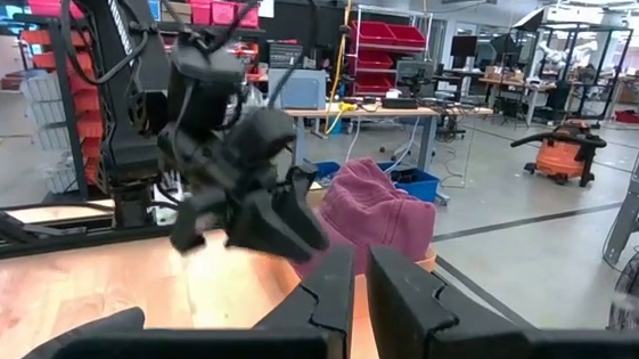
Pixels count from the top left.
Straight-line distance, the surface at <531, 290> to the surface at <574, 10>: 4.57 meters.
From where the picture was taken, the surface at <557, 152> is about 3.53 meters away.
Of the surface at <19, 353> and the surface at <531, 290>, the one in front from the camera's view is the surface at <19, 353>.
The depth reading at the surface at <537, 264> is 2.14 meters.
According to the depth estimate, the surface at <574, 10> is 4.79 meters from the camera.
